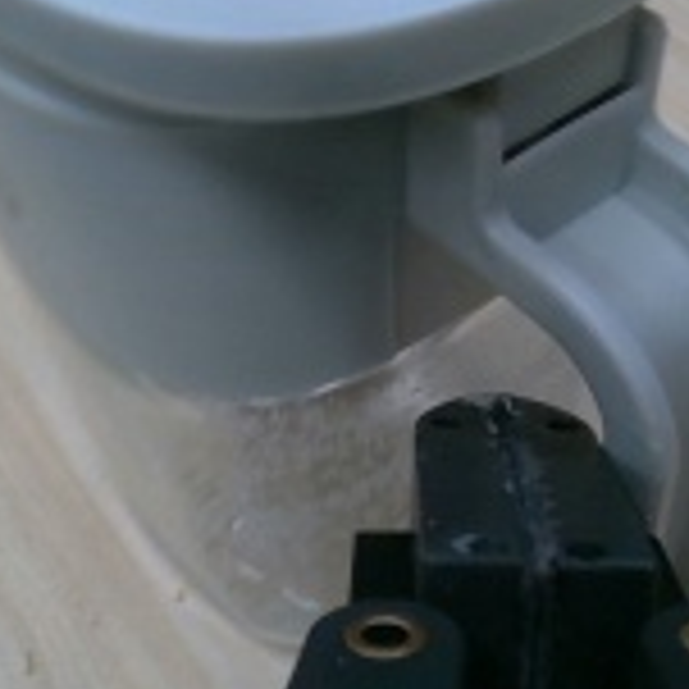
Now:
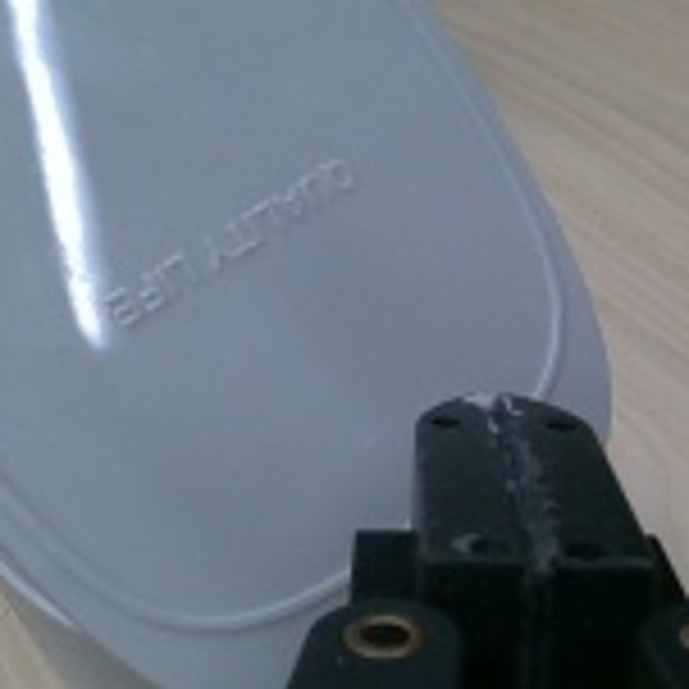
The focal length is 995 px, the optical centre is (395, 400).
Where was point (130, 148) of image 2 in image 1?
out of view
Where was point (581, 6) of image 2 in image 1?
out of view
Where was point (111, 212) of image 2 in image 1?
out of view
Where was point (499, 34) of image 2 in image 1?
out of view
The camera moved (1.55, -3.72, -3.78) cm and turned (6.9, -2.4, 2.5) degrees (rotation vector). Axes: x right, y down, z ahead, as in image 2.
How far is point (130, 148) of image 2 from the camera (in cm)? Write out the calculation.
Match in image 1: out of view, so can't triangulate
Depth ≈ 12.7 cm
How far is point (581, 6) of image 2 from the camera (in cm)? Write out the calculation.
Match in image 1: out of view, so can't triangulate
Depth ≈ 43.4 cm
